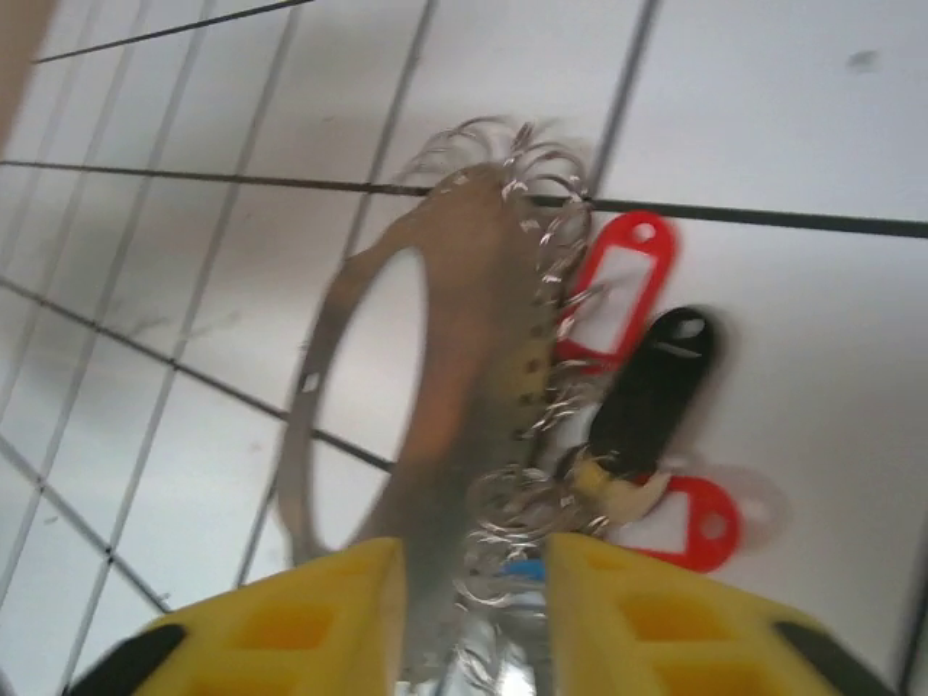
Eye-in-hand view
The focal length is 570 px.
Query: Suppose the photo fades out column by column, beginning on the right. Is the black tag seen at x=653, y=392 gone before the middle of the picture?
Result: Yes
Query: If the gripper ignored the item closer to the image's top edge, which of the red tag seen at x=616, y=283 or the black tag seen at x=653, y=392 would it pick?
Result: The black tag
Query: After mirroring the image left-to-right, is the black tag seen at x=653, y=392 on the right or left side?
Result: Left
Query: Counting pixel rows from the top of the image, which of the black tag seen at x=653, y=392 or the red tag seen at x=616, y=283 has the higher row index?
Result: The black tag
